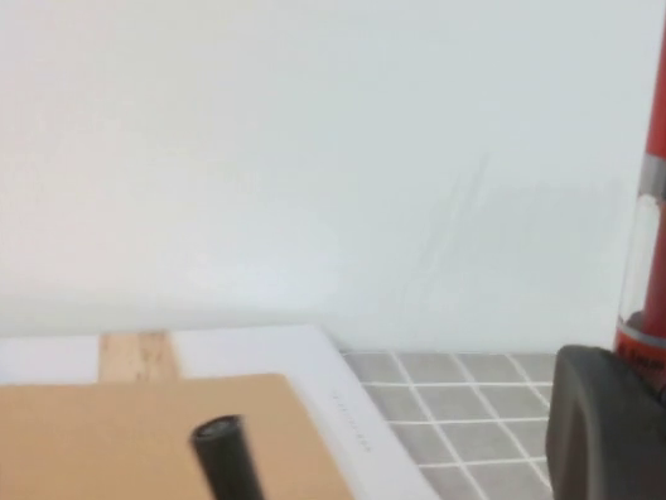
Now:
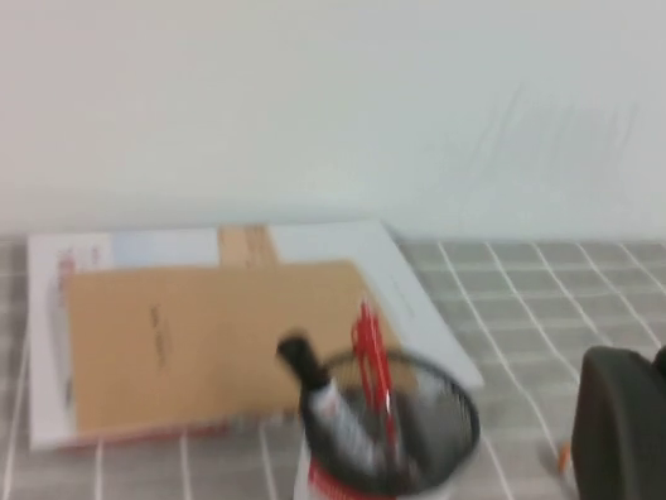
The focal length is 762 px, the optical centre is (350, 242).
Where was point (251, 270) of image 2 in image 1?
[141, 388]
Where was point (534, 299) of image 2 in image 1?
[519, 424]
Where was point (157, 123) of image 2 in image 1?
[18, 188]
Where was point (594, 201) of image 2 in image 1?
[577, 301]
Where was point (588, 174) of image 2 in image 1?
[570, 268]
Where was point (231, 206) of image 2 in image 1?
[122, 304]
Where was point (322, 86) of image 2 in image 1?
[244, 145]
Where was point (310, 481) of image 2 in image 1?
out of view
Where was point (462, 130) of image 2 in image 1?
[420, 208]
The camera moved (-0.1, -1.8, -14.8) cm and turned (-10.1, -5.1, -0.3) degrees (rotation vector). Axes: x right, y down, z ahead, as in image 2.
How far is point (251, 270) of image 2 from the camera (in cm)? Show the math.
In image 1: (141, 388)
Lens distortion: small
With the camera's turn undone = (141, 388) rotated by (10.1, 5.1, 0.3) degrees = (215, 249)
Shift in x = 215 - 251 = -36 px
Pixels from centre = 215 - 350 = -135 px
Depth = (focal length * move right - pixels from centre * move ahead) / shift = (762 * (-0.1) - (-135) * (-14.8)) / (-36) = (-76.2 - 1998) / (-36) = -2074.2 / (-36) = 57.6 cm
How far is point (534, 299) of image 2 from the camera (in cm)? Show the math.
In image 1: (519, 424)
Lens distortion: small
With the camera's turn undone = (519, 424) rotated by (10.1, 5.1, 0.3) degrees = (586, 290)
Shift in x = 586 - 534 = 52 px
Pixels from centre = 586 - 350 = 236 px
Depth = (focal length * move right - pixels from centre * move ahead) / shift = (762 * (-0.1) - 236 * (-14.8)) / 52 = (-76.2 - (-3492.8)) / 52 = 3416.6 / 52 = 65.7 cm
